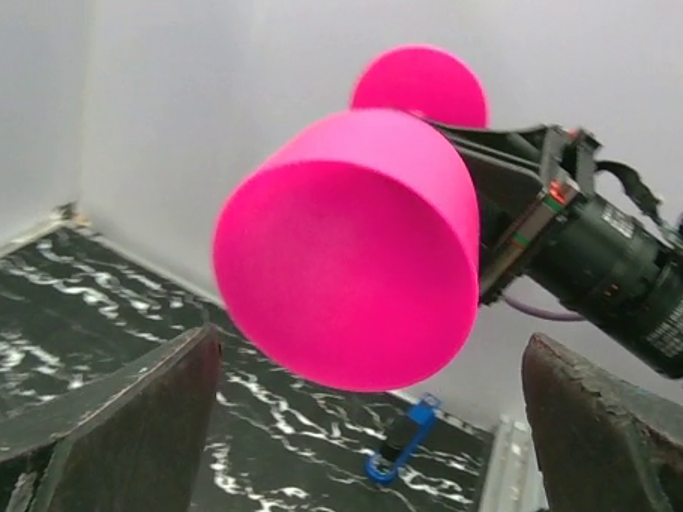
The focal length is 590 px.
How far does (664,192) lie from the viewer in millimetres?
601

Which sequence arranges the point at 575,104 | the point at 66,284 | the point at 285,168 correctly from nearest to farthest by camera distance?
the point at 285,168, the point at 575,104, the point at 66,284

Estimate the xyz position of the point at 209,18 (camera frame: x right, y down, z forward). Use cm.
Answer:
(-16.0, -28.9, 73.0)

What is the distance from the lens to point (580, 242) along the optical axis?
0.908ft

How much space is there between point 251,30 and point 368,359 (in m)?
0.62

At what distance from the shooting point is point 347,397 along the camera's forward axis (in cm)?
78.6

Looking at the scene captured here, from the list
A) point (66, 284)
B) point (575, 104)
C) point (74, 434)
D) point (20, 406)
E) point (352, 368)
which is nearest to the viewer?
point (74, 434)

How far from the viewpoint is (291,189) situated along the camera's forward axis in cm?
16.7

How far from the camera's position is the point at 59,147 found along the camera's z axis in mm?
875

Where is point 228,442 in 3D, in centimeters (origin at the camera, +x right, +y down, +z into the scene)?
(-12.8, 21.3, 67.5)

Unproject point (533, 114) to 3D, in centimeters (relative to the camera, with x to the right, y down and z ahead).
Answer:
(20.6, -15.1, 62.1)

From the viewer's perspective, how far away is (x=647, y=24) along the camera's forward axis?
545 mm

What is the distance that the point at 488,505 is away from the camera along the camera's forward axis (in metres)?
0.69

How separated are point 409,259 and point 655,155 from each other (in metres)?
0.53

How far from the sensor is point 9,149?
0.80 m

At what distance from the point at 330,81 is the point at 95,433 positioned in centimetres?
65.4

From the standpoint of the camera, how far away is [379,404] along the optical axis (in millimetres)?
791

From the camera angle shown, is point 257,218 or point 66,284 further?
point 66,284

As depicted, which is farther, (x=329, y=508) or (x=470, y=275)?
(x=329, y=508)

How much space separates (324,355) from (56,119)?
31.19 inches

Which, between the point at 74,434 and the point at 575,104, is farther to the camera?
the point at 575,104

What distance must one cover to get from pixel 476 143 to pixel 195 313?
62.5 cm

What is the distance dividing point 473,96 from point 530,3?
1.159ft
